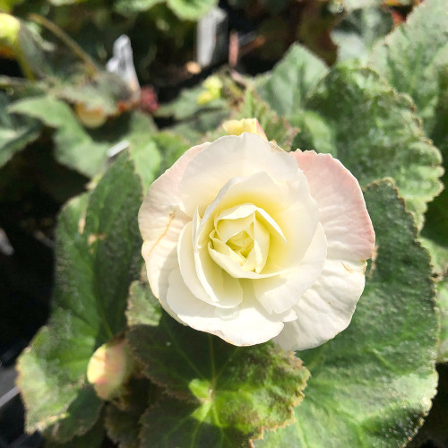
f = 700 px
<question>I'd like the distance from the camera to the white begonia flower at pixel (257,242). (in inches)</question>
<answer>8.2in</answer>
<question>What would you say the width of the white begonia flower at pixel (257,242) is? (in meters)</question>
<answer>0.069m</answer>
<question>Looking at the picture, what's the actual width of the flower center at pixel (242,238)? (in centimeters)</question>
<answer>2.1cm</answer>
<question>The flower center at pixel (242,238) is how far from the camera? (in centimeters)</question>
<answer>21.2cm</answer>
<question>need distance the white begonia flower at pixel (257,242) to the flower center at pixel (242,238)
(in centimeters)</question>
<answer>0.6cm</answer>
